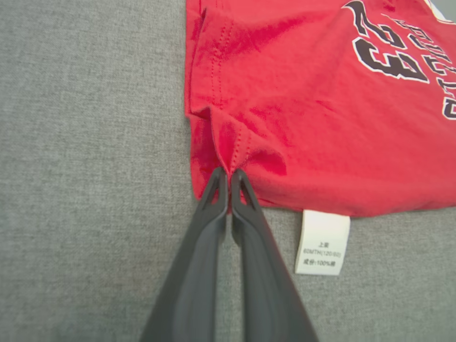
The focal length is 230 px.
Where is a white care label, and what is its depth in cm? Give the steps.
Position in the image: (326, 227)
Edges: (318, 274), (327, 213)
Span in the image = √((327 − 318)² + (274 − 213)²) = 62 px
Physical span ≈ 3.2 cm
Depth = focal length × physical span ÷ span in the image = 230 × 3.2 ÷ 62 = 11.9 cm
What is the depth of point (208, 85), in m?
0.13
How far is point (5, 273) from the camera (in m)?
0.08
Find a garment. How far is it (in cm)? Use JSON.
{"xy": [351, 100], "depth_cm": 16.3}
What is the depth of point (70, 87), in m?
0.11
